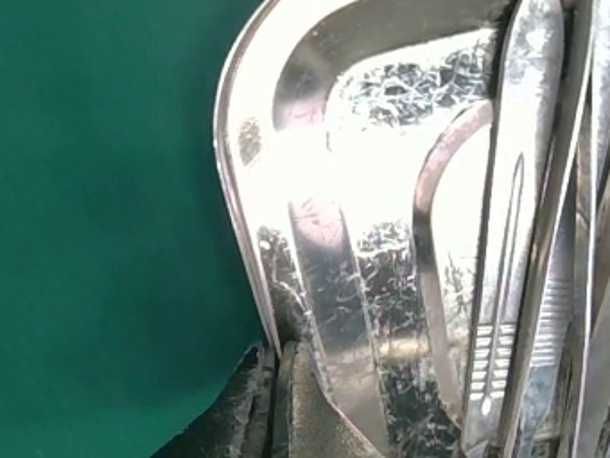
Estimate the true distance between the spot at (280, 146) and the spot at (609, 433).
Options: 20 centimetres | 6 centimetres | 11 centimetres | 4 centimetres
11 centimetres
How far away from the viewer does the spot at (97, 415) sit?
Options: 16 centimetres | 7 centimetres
16 centimetres
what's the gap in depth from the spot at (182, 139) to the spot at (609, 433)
4 centimetres
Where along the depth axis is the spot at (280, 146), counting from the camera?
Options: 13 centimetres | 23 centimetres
13 centimetres
